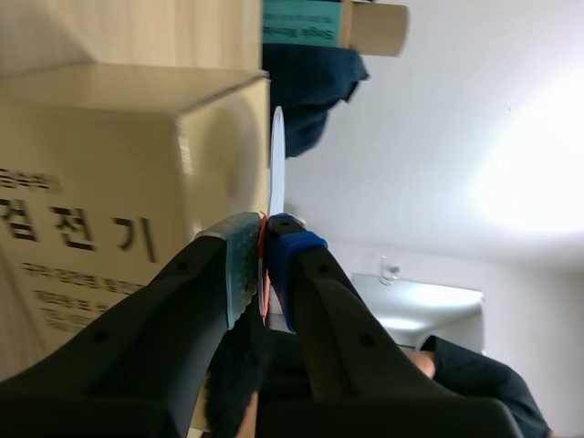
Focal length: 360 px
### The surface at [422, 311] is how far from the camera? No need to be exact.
Approx. 258 cm

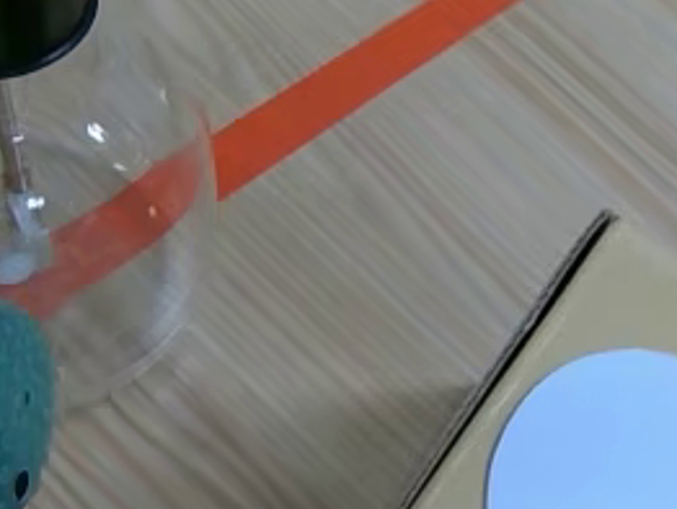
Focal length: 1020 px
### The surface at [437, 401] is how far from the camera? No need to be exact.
Approx. 30 cm

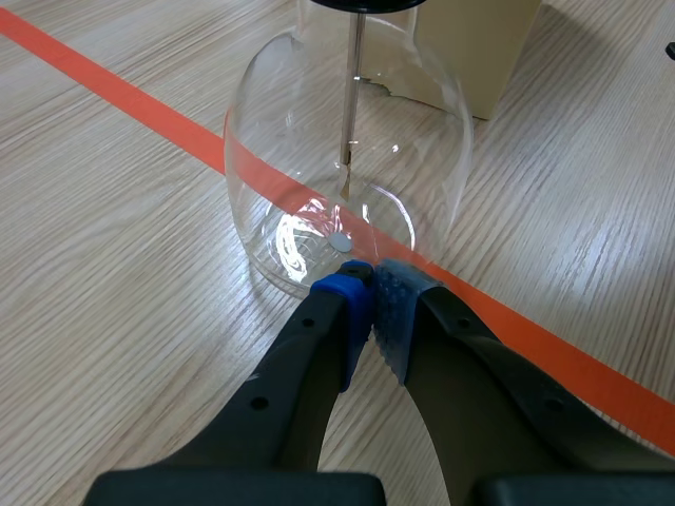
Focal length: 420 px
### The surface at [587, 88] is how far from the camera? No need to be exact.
Approx. 28 cm

